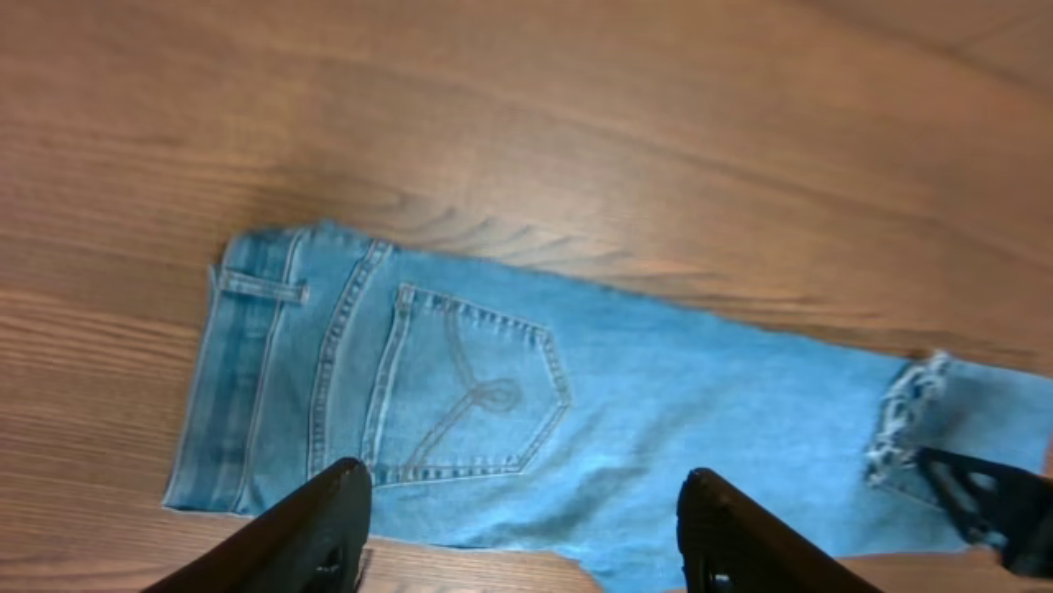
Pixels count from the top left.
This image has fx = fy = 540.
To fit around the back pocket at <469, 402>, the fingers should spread 14.8 cm.
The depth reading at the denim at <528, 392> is 43.5 cm.
